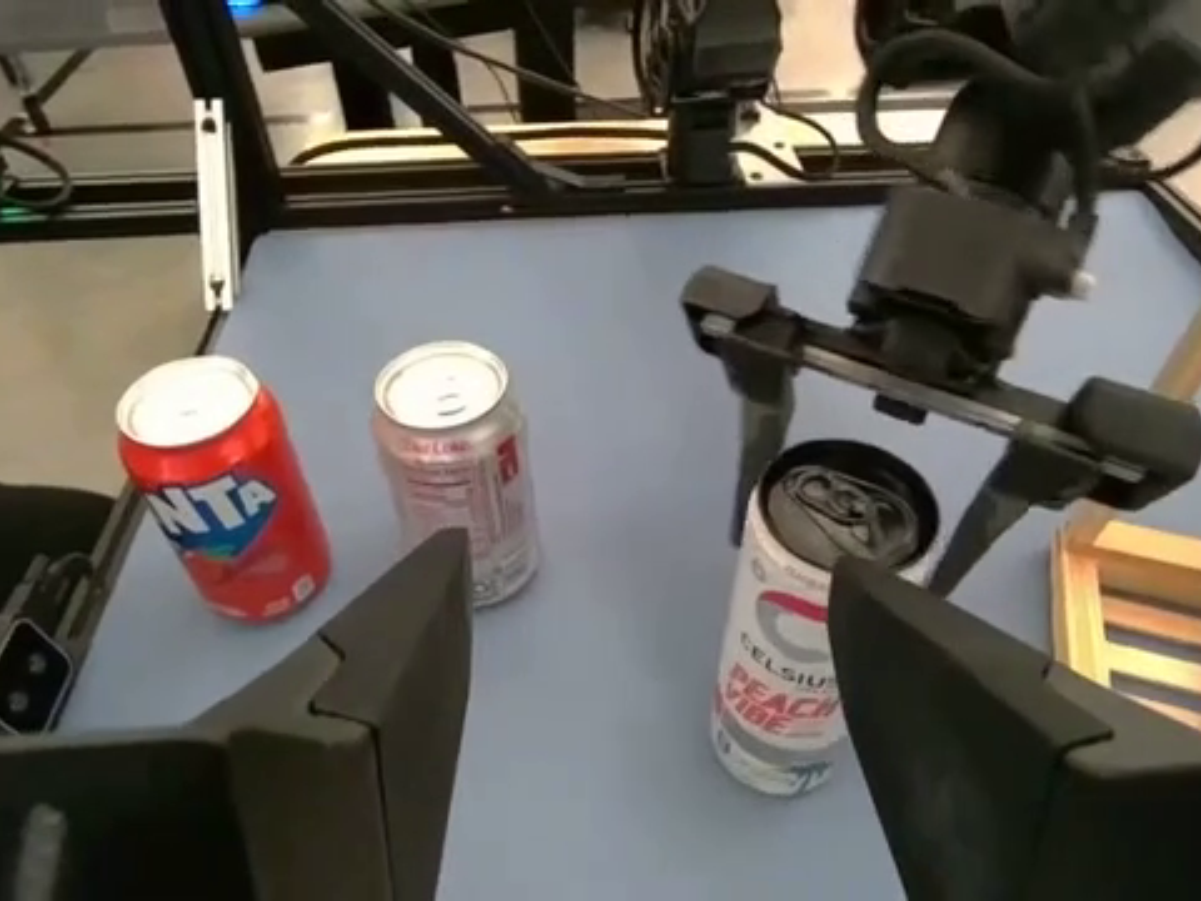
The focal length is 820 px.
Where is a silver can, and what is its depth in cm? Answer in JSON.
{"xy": [446, 424], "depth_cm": 32.6}
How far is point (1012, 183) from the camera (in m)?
0.292
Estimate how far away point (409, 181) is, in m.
0.788
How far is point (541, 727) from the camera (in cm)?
38.6
